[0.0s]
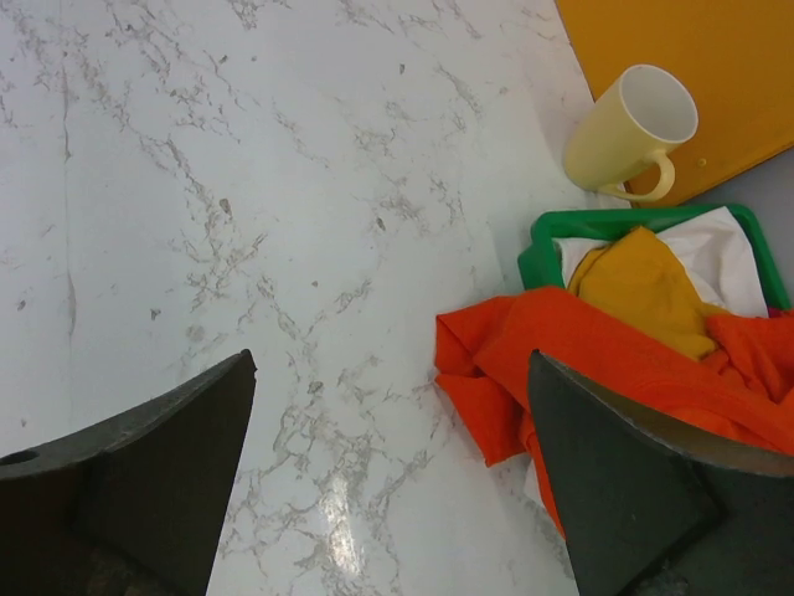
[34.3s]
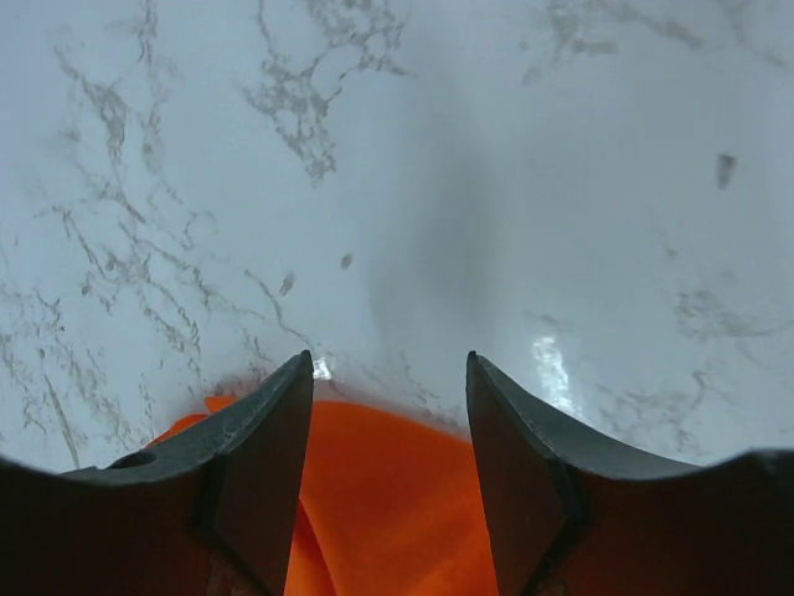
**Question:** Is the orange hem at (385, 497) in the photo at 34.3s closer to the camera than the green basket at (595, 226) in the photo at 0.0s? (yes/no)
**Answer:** yes

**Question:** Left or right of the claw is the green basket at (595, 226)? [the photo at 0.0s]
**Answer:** right

